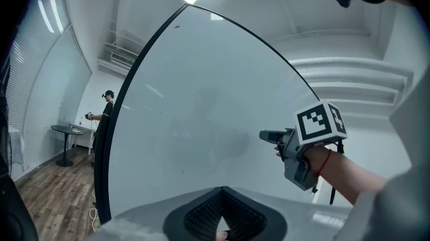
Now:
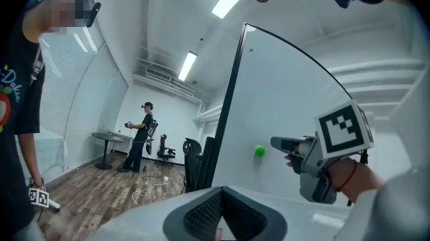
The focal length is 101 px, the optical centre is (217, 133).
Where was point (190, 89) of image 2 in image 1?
hidden
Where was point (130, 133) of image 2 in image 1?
[91, 125]
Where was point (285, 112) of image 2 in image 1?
[199, 86]
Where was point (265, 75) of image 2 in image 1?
[182, 49]
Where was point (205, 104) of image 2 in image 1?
hidden
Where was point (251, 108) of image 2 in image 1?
[153, 81]
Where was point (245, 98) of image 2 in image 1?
[149, 71]
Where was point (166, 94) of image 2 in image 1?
hidden
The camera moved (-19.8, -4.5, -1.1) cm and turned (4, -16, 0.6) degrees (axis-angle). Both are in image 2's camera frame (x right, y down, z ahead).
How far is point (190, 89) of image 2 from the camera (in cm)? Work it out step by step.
Match in image 1: hidden, so can't triangulate
Depth ≈ 361.4 cm
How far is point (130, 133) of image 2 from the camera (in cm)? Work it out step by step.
Match in image 1: (91, 125)
Lens distortion: too large to triangulate
Depth ≈ 278.8 cm
